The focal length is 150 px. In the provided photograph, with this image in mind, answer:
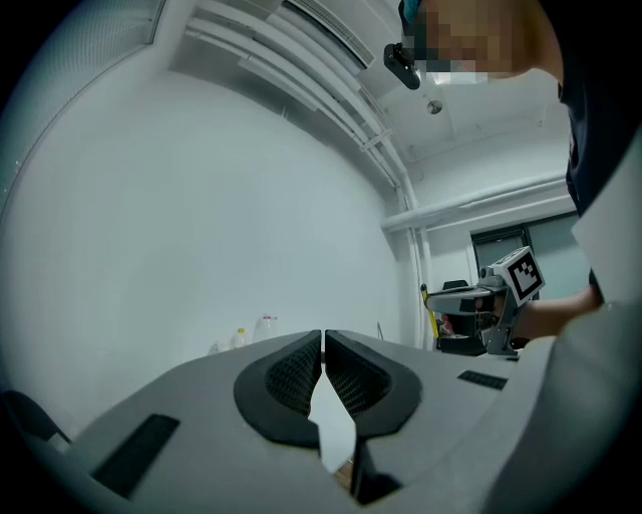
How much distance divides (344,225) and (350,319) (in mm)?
867

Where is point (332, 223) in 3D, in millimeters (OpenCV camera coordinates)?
(90, -292, 1297)

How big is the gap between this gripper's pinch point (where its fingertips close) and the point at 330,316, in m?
1.044

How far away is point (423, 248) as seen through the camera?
1934mm

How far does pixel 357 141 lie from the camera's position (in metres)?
1.497

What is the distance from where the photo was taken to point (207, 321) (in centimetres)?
53.8

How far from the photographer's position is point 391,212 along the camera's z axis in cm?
236.8

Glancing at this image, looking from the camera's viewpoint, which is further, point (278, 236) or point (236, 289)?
point (278, 236)

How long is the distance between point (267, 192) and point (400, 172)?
209.1cm

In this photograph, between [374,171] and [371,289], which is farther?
[374,171]

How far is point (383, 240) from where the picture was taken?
2.079 metres

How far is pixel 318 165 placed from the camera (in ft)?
4.348

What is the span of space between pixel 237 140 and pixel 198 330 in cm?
111.7

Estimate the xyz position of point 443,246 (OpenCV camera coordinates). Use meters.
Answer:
(1.811, -0.154, 1.897)

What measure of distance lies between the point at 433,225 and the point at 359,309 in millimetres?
1832

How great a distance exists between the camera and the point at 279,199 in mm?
942

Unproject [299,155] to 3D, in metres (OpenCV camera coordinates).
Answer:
(-0.198, -0.887, 1.166)

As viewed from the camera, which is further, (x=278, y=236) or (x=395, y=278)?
(x=395, y=278)

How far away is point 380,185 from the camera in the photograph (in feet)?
8.356

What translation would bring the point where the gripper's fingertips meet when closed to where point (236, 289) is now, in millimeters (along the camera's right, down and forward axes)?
(-421, 105, 553)

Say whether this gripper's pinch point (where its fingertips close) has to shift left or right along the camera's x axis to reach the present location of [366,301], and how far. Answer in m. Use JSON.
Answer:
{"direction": "right", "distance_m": 0.443}

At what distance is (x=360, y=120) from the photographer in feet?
4.412

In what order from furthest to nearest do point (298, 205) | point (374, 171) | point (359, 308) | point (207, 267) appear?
point (374, 171) → point (359, 308) → point (298, 205) → point (207, 267)

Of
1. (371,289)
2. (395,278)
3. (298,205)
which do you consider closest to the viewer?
(298,205)

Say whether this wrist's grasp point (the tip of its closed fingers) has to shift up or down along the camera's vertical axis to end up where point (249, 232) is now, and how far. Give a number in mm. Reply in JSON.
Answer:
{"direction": "up", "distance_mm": 185}

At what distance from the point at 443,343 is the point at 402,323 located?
2.306 feet

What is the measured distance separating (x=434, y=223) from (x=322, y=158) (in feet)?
6.341
